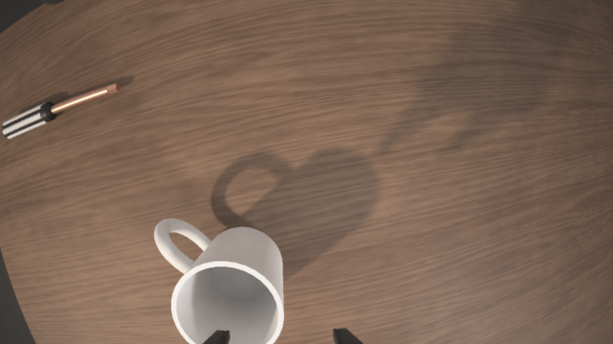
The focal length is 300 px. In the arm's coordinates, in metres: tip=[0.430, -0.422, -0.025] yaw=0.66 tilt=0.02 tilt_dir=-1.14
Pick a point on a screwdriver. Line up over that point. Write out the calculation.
Screwdriver: pixel (50, 111)
Going straight down, the gripper lands at: (281, 305)
Gap right in the picture: about -0.218 m
Gap up in the picture: about 0.141 m
Picture right, in the arm's axes = (cos(yaw), sin(yaw)) = (cos(0.66), sin(0.66)) = (0.790, 0.613)
Picture up, in the arm's axes = (-sin(yaw), cos(yaw)) = (-0.613, 0.790)
Move = gap right * picture right + gap up * picture up = -0.218 * (0.790, 0.613) + 0.141 * (-0.613, 0.790) = (-0.259, -0.022) m
New position = tip + move = (0.430, -0.422) + (-0.259, -0.022) = (0.171, -0.444) m
Length of the move = sqrt((-0.259)^2 + (-0.022)^2) = 0.260 m
Already lined up (within 0.02 m)? 0.260 >= 0.02, so no
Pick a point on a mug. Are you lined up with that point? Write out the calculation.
Mug: pixel (227, 287)
Going straight down, the gripper lands at: (281, 305)
Gap right in the picture: about -0.048 m
Gap up in the picture: about -0.026 m, ignoring height (the point only appears above the landing spot because of the viewpoint)
Picture right, in the arm's axes = (cos(yaw), sin(yaw)) = (cos(0.66), sin(0.66)) = (0.790, 0.613)
Picture up, in the arm's axes = (-sin(yaw), cos(yaw)) = (-0.613, 0.790)
Move = gap right * picture right + gap up * picture up = -0.048 * (0.790, 0.613) + (-0.026) * (-0.613, 0.790) = (-0.022, -0.050) m
New position = tip + move = (0.430, -0.422) + (-0.022, -0.050) = (0.408, -0.472) m
Length of the move = sqrt((-0.022)^2 + (-0.050)^2) = 0.055 m
Lined up (within 0.02 m)? 0.055 >= 0.02, so no
